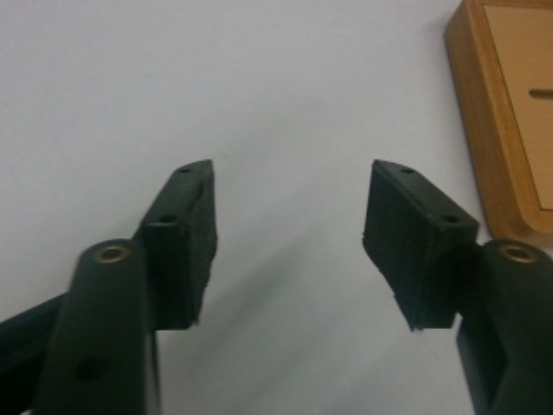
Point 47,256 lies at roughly 14.0 centimetres from the camera.
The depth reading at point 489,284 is 6.9 centimetres.
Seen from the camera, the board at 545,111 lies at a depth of 16.0 centimetres.
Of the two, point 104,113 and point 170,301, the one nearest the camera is point 170,301.
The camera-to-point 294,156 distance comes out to 16.6 centimetres.
